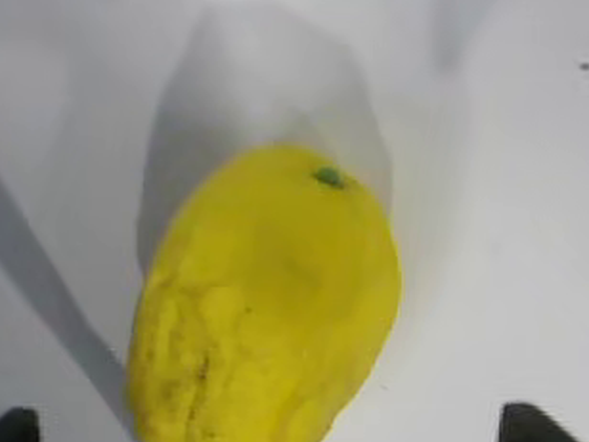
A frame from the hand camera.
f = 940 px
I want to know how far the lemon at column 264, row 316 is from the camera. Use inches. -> Around 6.4 inches
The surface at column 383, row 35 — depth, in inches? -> Around 7.3 inches
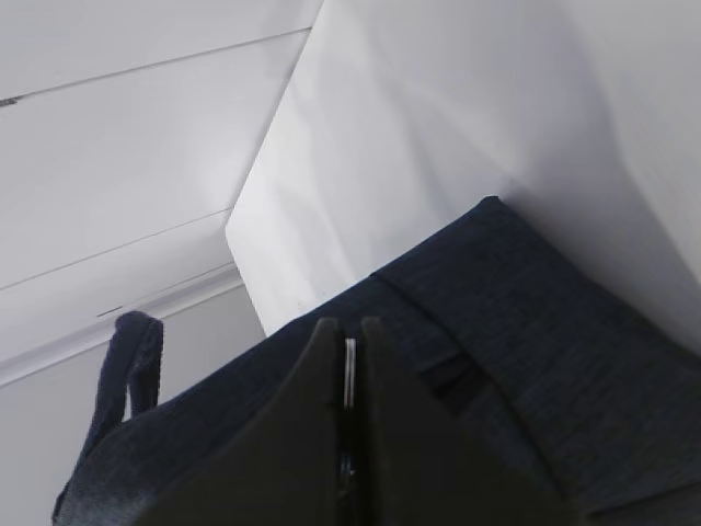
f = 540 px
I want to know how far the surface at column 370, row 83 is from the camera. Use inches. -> Around 11.8 inches
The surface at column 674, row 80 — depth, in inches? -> Around 6.0 inches
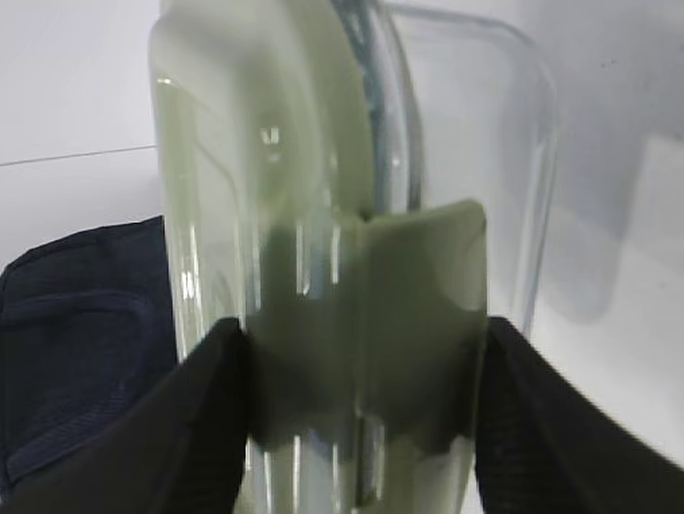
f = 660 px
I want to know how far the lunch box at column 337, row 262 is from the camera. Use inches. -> Around 3.2 inches
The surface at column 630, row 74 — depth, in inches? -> Around 6.1 inches
